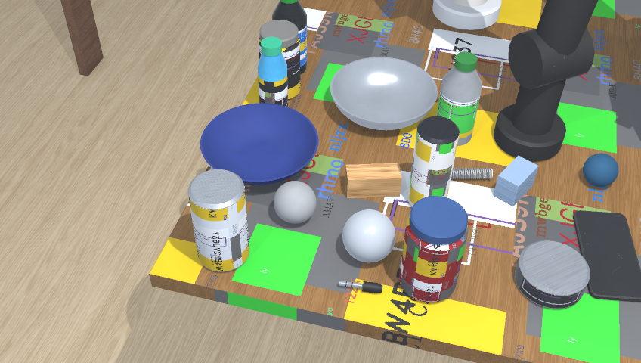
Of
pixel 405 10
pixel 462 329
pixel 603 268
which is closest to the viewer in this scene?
pixel 462 329

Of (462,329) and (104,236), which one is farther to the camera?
(104,236)

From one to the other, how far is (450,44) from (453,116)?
271 mm

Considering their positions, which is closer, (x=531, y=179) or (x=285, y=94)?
(x=531, y=179)

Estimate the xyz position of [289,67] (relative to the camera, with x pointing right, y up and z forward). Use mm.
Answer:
(-48, 173, 1142)

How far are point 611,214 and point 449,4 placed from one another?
50.6 cm

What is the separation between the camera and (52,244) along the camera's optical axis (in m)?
2.094

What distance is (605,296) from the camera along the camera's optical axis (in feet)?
3.008

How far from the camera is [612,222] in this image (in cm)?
100.2

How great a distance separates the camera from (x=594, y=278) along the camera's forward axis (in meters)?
0.935

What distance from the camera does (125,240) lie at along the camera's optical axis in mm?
2108

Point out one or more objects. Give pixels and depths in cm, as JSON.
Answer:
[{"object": "ball", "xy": [295, 202], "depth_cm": 96.5}, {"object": "bottle", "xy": [461, 95], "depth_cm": 105.2}]

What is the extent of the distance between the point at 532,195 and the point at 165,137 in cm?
159.5

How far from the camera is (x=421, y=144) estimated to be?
0.941 metres

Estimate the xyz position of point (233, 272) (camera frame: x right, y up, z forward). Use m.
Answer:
(-0.109, -0.114, 0.944)

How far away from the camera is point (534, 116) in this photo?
1063 mm

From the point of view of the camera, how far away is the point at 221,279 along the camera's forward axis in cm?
93.6

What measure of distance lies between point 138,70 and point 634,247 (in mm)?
2055
